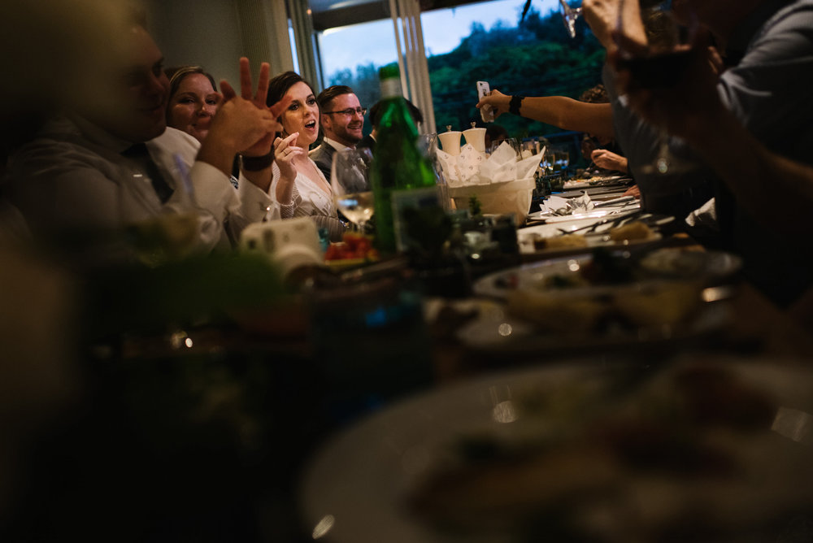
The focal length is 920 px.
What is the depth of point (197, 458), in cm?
84.8
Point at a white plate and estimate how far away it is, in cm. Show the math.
Pixel: (584, 215)
Endpoints: (528, 219), (640, 208)
Size in the image = sqrt((640 - 528)^2 + (219 - 208)^2) = 113 px
True size ≈ 24.8 cm
Distance from the camera = focal length * true size / size in the image = 920 * 24.8 / 113 = 201.9 cm
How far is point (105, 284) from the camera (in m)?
0.856
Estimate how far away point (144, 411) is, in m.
0.878
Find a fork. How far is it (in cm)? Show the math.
Pixel: (602, 222)
Endpoints: (561, 232), (642, 213)
Size in the image = sqrt((642 - 561)^2 + (232 - 213)^2) = 83 px
True size ≈ 15.7 cm
Distance from the camera = focal length * true size / size in the image = 920 * 15.7 / 83 = 174.0 cm
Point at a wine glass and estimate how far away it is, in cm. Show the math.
Pixel: (353, 185)
Endpoints: (349, 149), (359, 231)
Size in the image = sqrt((359 - 349)^2 + (231 - 149)^2) = 83 px
True size ≈ 14.5 cm
Distance from the camera = focal length * true size / size in the image = 920 * 14.5 / 83 = 160.7 cm
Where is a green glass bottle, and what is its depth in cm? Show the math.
Pixel: (397, 166)
Endpoints: (394, 65), (399, 247)
Size in the image = sqrt((399 - 394)^2 + (247 - 65)^2) = 182 px
True size ≈ 31.6 cm
Distance from the camera = focal length * true size / size in the image = 920 * 31.6 / 182 = 159.7 cm
